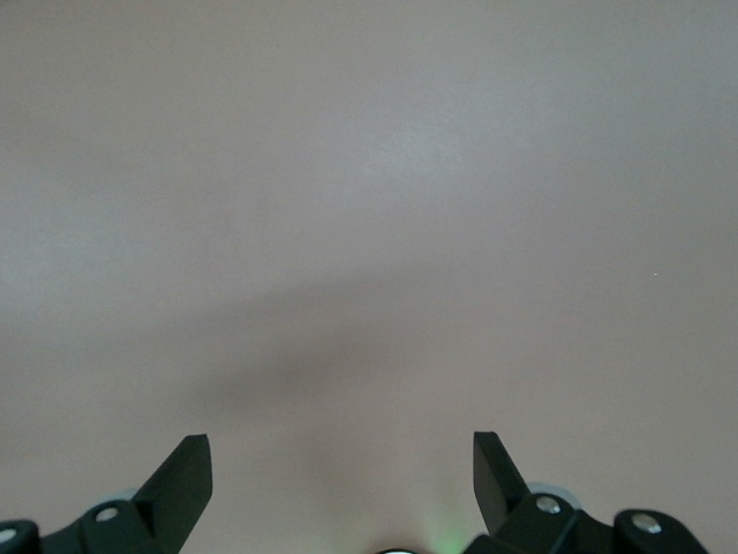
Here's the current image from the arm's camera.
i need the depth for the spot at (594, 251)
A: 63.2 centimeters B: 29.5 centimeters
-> A
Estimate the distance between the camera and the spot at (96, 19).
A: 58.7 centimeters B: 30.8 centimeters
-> A
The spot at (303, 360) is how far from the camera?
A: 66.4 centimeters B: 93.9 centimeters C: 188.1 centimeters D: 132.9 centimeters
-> A
